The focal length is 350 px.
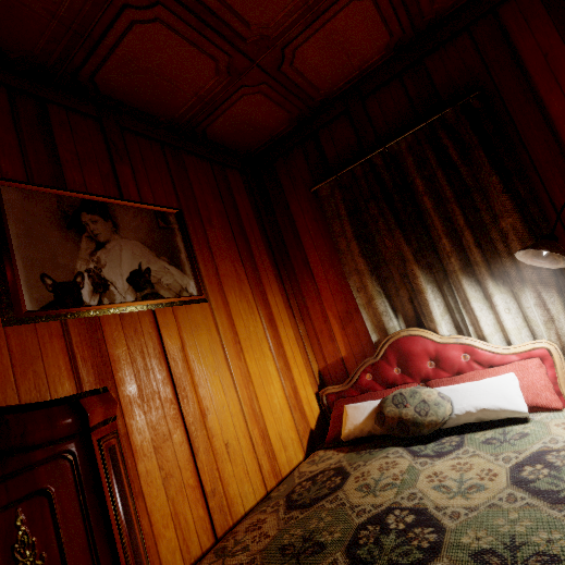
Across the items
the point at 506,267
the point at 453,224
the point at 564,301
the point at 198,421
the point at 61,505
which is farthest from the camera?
the point at 453,224

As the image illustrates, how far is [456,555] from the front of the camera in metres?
1.01

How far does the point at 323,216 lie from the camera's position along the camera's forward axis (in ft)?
9.41

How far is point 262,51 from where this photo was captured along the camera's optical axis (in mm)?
2083

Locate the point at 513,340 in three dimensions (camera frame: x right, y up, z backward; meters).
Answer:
(1.39, -0.35, -2.11)

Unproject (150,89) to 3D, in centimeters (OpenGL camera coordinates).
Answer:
(-79, 115, -208)

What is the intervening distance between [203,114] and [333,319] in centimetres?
181

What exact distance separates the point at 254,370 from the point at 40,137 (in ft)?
5.67

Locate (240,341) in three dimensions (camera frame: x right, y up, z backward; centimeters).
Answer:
(-28, -39, -229)

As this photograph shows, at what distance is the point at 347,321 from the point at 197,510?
5.46 feet

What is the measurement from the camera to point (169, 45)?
6.05ft

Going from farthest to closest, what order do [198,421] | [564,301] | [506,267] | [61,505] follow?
[506,267], [564,301], [198,421], [61,505]

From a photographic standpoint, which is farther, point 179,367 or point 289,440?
point 289,440

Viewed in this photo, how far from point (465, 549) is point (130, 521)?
97 cm

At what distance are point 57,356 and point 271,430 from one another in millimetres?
1348

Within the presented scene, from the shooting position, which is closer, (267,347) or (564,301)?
(564,301)

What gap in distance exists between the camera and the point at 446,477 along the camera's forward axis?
1.47 metres

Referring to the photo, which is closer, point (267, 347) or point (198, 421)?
point (198, 421)

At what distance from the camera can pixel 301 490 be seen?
1.81 m

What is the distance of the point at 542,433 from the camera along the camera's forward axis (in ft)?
5.12

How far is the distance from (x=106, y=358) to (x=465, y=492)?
1574 mm

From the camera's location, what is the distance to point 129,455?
1481 mm

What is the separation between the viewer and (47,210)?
1568 millimetres
